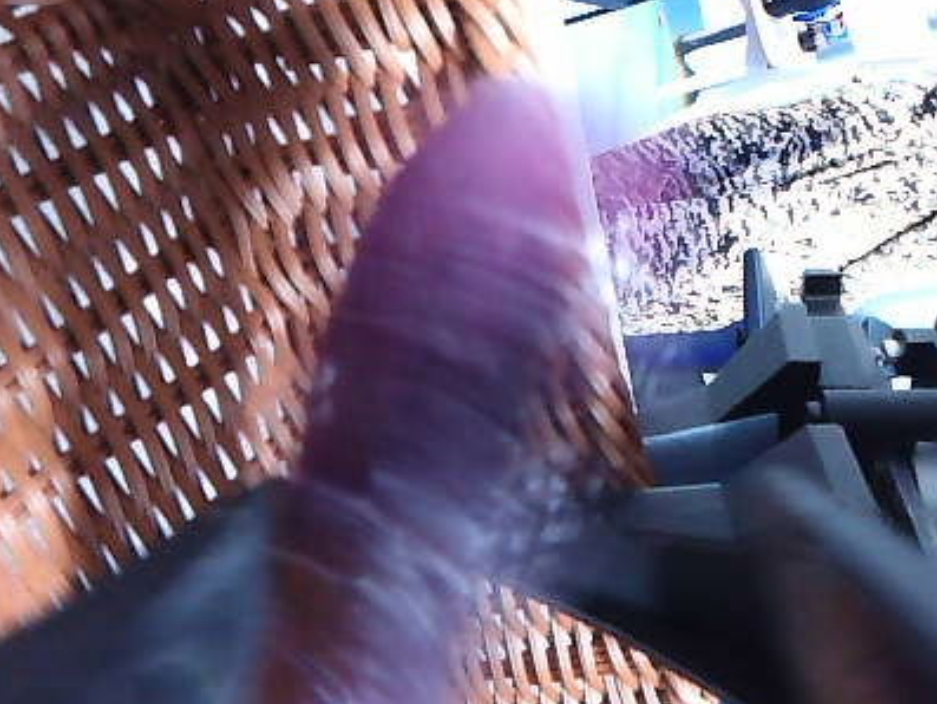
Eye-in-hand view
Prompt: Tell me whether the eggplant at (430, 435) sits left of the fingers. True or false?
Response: true

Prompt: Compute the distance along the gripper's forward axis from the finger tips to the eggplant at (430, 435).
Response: 1.3 cm

